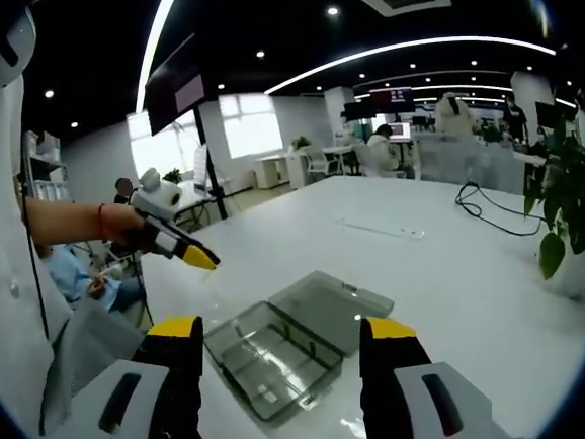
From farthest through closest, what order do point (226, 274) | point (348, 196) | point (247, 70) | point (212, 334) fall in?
point (247, 70)
point (348, 196)
point (226, 274)
point (212, 334)

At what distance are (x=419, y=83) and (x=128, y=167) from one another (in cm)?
759.7

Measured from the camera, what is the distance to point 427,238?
45.6cm

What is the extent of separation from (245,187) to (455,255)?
5.222 m

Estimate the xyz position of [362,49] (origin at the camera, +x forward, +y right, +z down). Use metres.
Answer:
(2.905, 1.359, -3.190)

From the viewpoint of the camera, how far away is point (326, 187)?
1.095 meters

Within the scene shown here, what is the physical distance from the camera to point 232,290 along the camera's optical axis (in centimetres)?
41.7

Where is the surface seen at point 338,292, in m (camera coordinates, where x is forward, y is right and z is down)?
(0.330, 0.076, 0.119)

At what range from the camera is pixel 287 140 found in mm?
5814

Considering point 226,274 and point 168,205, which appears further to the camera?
point 226,274

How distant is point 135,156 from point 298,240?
4.817m

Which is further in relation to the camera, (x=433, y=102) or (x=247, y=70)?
(x=433, y=102)

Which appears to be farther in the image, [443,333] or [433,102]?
[433,102]

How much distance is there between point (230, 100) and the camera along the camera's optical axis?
4.702 m

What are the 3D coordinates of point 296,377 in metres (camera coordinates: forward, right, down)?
(0.215, 0.007, 0.198)

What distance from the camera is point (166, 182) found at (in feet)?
1.006

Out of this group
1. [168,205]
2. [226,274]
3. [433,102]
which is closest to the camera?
[168,205]

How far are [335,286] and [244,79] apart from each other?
5474 mm

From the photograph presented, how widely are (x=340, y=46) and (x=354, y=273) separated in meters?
4.677

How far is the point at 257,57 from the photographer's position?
3481 millimetres

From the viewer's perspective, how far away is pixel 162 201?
294 millimetres

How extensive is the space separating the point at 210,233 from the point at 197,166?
42.5 cm

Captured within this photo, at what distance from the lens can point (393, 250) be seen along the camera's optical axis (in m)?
0.446
